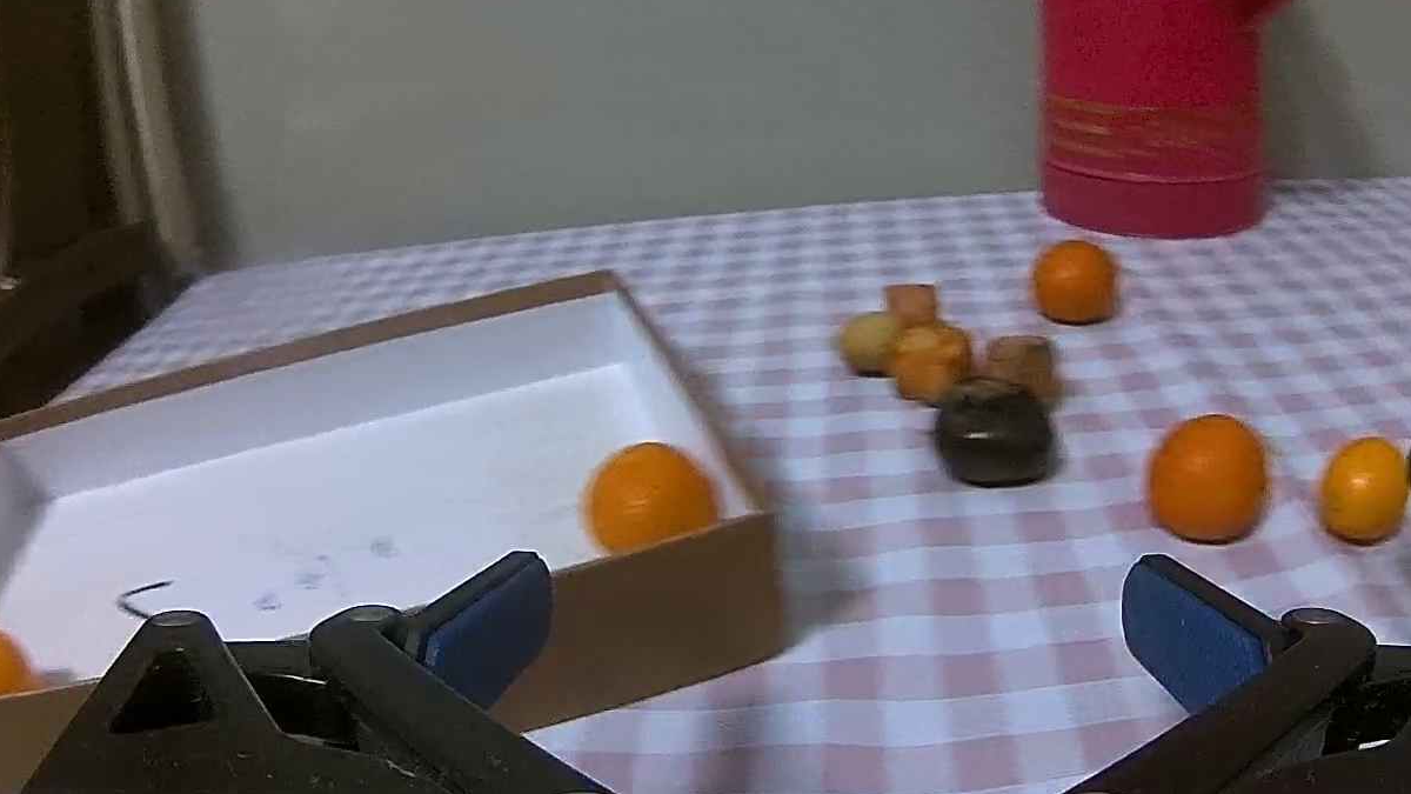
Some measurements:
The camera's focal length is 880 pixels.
estimated width of the dark round fruit at column 992, row 431	0.04 meters.
closer one (the brown box at column 274, row 489, the deep orange fruit at column 1208, row 479)	The deep orange fruit.
